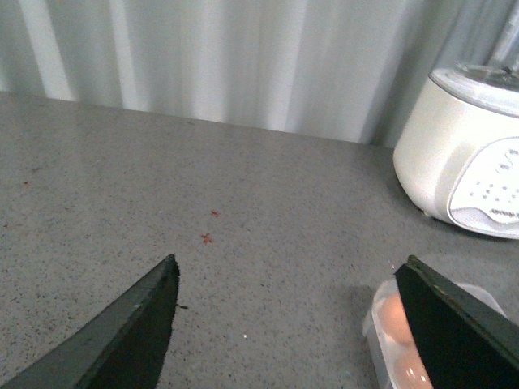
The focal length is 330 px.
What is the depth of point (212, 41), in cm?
57.6
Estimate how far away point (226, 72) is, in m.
0.603
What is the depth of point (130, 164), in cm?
49.0
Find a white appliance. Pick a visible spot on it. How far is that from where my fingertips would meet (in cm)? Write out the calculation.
Where the fingertips would meet: pixel (287, 267), depth ≈ 10.2 cm
White appliance: pixel (456, 154), depth ≈ 38.2 cm
Forward = object depth - fingertip depth = 38.2 - 10.2 = 28.0 cm
Right of the fingertips ≈ 22.6 cm
Down from the fingertips ≈ -7.5 cm
Distance = sqrt(forward^2 + right^2 + down^2) = sqrt(28.0^2 + 22.6^2 + (-7.5)^2) = 36.8 cm
